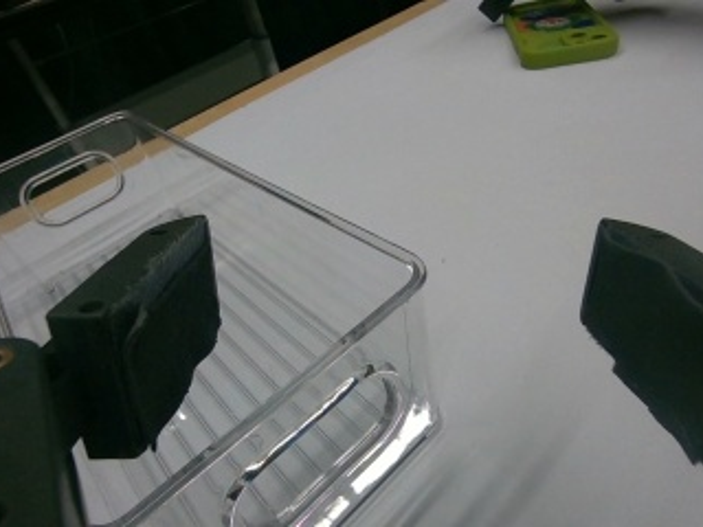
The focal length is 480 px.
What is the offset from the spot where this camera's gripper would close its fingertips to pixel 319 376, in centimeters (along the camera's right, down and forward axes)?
(-2.1, 2.5, 0.1)

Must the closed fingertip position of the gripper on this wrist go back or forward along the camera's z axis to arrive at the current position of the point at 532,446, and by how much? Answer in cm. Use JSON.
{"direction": "forward", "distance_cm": 4.7}

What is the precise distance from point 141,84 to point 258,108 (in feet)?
4.71

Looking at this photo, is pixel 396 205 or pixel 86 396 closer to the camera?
pixel 86 396

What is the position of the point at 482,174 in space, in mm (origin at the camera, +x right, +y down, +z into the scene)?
(80, -54, 289)

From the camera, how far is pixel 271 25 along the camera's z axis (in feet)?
7.18

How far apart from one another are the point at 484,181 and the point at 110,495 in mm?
241

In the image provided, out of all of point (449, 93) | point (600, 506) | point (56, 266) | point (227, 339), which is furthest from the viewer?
point (449, 93)

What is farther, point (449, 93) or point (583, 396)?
point (449, 93)

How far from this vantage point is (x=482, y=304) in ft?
0.69

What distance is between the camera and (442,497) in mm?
153

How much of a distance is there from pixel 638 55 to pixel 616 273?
376 mm

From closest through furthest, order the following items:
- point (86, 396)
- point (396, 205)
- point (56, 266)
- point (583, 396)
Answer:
point (86, 396) < point (583, 396) < point (396, 205) < point (56, 266)

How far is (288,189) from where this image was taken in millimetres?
327

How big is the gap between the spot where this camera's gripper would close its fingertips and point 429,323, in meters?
0.10

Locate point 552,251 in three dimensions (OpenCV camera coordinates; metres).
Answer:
(0.097, -0.006, 0.226)

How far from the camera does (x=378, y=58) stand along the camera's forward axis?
1.618 feet

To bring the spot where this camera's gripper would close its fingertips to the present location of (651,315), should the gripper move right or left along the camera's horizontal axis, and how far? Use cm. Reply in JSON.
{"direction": "right", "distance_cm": 3.7}

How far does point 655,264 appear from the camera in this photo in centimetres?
7.7

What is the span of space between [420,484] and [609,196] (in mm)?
182

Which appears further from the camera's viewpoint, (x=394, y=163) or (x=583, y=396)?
(x=394, y=163)

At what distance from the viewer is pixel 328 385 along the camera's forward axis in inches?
4.61

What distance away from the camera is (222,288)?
0.26 meters

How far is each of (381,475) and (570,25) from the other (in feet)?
1.39

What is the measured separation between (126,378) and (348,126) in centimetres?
33.9

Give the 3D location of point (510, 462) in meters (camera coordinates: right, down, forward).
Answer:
(0.053, 0.066, 0.156)

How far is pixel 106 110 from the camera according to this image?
1592 mm
